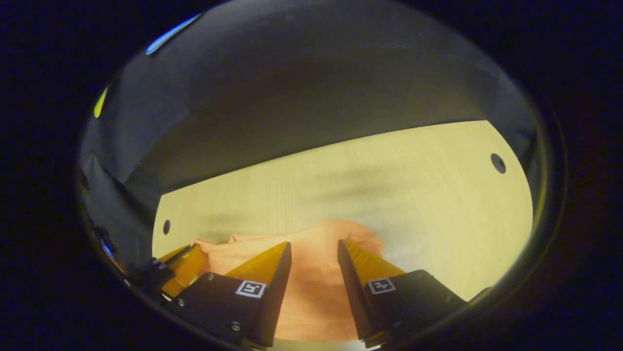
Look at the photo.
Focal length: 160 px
Give an estimate of the distance between the spot at pixel (194, 180) and the spot at pixel (391, 279). Measure in m. Answer in a sentence.
I'd say 0.499 m.

Where along the depth axis is the spot at pixel (378, 125), counting from the camera? Measure in m. Answer in a sentence.
I'd say 0.270 m.

In this image, which is closer: the spot at pixel (382, 136) or the spot at pixel (194, 180)? Tell me briefly.
Going with the spot at pixel (382, 136).

